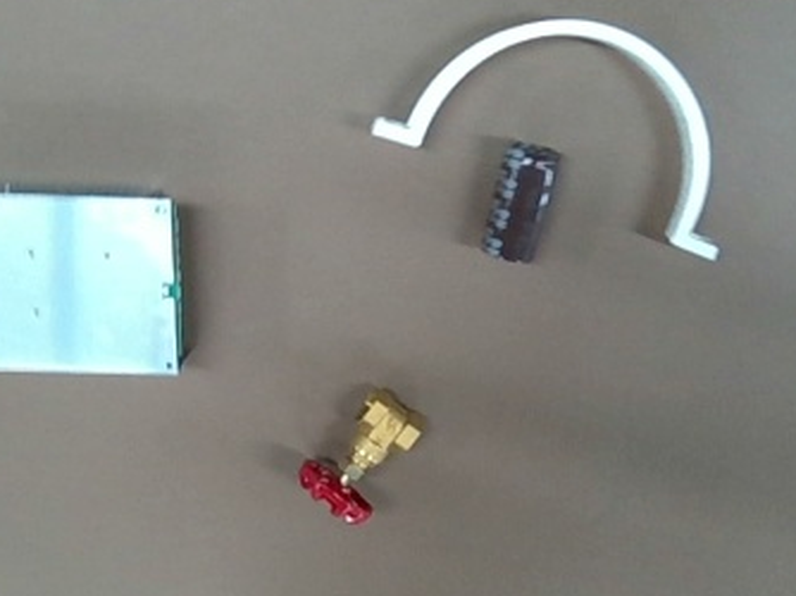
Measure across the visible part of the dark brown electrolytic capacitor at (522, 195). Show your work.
Physical span ≈ 6.0 cm
Endpoints: (507, 258), (535, 147)
Span in the image = √((535 − 507)² + (258 − 147)²) = 114 px
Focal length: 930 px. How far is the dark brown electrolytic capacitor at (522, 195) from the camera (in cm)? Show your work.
Depth = focal length × physical span / span in the image = 930 × 6.0 / 114 = 48.9 cm
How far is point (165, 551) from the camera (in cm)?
60.0
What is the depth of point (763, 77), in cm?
49.2
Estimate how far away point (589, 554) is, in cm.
59.2
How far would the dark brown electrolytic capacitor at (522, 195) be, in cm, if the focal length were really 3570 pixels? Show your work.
Depth = focal length × physical span / span in the image = 3570 × 6.0 / 114 = 187.9 cm
